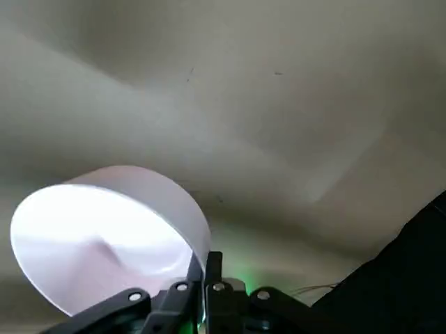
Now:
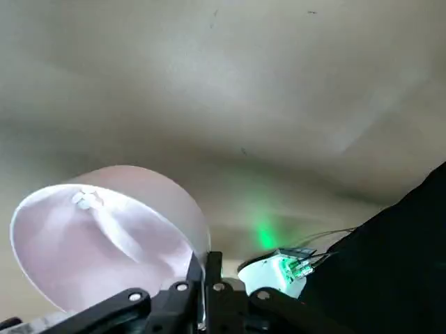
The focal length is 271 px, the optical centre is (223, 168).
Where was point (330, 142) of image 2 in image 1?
[303, 193]
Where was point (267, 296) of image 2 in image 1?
on the gripper
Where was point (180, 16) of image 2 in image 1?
[160, 72]
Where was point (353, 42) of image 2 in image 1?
[317, 102]
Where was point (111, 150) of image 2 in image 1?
hidden
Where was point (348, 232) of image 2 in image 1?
[329, 288]
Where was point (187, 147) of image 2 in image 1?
hidden
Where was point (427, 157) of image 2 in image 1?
[397, 210]
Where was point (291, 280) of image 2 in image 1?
out of view
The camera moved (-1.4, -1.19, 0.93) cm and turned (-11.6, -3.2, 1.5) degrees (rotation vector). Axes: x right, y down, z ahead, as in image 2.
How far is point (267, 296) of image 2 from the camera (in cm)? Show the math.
In image 1: it moves with the camera, so can't triangulate
Depth ≈ 10.0 cm
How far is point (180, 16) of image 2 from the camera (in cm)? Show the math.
In image 1: (160, 72)
Lens distortion: small
With the camera's turn undone = (160, 72) rotated by (11.6, 3.2, -1.5) degrees = (167, 8)
Disparity in x = 167 - 180 = -13 px
Pixels from centre = 167 - 223 = -56 px
Depth = (focal length × move right - pixels from centre × move ahead) / disparity = (271 × (-1.4) - (-56) × 0.93) / (-13) = (-379.4 - (-52.08)) / (-13) = -327.32 / (-13) = 25.2 cm
